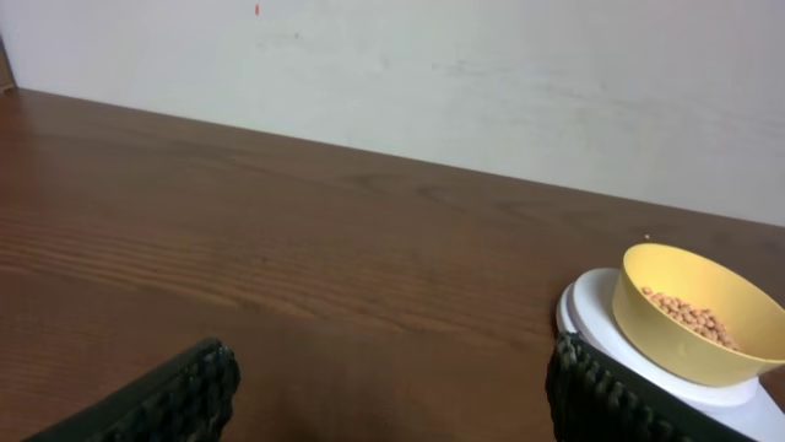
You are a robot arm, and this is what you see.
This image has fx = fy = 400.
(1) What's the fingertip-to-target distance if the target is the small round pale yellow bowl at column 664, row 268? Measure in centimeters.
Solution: ~34.1 cm
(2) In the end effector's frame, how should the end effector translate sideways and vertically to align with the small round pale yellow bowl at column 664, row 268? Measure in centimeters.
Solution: Right 23.3 cm, then down 11.5 cm
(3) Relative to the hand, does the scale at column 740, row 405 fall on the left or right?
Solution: Right
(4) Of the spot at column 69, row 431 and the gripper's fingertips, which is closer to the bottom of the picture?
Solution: The spot at column 69, row 431
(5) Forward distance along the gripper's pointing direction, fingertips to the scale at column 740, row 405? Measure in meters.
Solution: ~0.126 m
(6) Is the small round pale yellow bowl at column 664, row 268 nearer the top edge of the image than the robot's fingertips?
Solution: Yes
